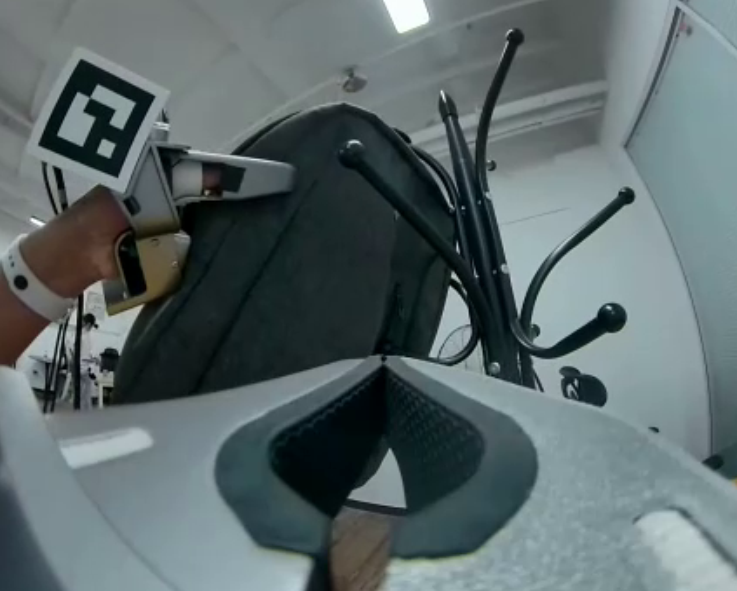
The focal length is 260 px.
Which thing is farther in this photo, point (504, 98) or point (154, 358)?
point (504, 98)

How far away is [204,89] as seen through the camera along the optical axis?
177.2 cm

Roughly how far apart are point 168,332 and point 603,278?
2.04m

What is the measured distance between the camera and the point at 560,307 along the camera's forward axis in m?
1.49

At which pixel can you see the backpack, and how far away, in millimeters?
(277,262), 214 millimeters

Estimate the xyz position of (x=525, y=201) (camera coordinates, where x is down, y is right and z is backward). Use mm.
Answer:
(-656, 1171, -1666)

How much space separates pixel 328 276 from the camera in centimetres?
24.4

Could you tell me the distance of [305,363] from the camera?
246mm

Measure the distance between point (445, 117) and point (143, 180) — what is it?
382 mm

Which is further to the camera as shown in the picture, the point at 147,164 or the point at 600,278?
the point at 600,278

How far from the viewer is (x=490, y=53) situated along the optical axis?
1322 mm

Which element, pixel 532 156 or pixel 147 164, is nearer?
pixel 147 164

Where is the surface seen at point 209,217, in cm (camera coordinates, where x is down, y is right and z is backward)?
(-5.4, -12.0, -17.6)

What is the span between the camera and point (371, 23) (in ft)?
4.26

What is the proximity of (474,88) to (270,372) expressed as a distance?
2.34 metres

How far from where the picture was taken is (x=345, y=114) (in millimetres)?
217

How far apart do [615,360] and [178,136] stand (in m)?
4.37

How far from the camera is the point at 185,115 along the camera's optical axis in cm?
201.3
